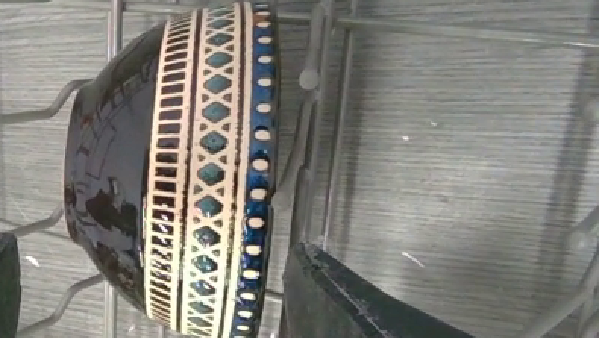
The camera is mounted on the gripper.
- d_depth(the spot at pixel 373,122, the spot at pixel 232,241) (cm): 10.4
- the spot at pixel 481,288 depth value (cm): 28.0
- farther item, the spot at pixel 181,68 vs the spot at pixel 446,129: spot at pixel 446,129
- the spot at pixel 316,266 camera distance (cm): 12.7
